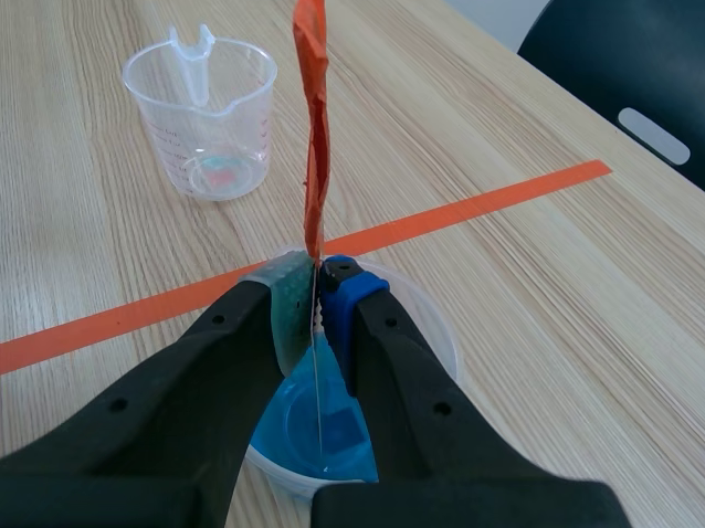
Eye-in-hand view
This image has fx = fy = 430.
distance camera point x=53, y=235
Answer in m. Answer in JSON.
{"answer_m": 0.300}
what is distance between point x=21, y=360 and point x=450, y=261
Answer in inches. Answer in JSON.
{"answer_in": 10.9}
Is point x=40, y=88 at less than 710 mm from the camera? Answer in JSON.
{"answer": true}
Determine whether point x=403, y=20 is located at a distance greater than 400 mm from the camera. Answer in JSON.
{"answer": true}
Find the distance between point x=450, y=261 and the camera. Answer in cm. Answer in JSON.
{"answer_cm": 31.8}
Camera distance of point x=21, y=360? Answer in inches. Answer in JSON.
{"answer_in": 9.7}
